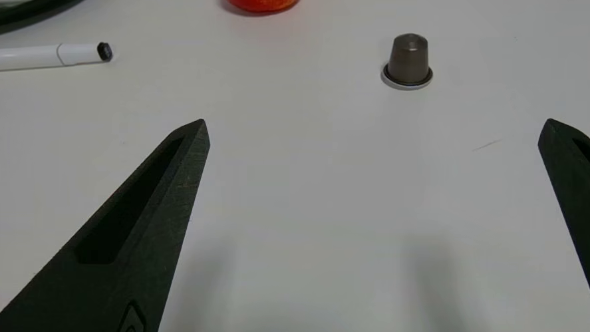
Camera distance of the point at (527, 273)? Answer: Maybe 18.0 cm.
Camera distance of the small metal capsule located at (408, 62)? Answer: Maybe 27.7 cm.
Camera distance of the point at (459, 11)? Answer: Maybe 36.1 cm.
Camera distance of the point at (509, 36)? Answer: Maybe 32.2 cm.
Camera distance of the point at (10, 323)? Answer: Maybe 7.1 cm.
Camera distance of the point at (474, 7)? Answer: Maybe 36.2 cm.
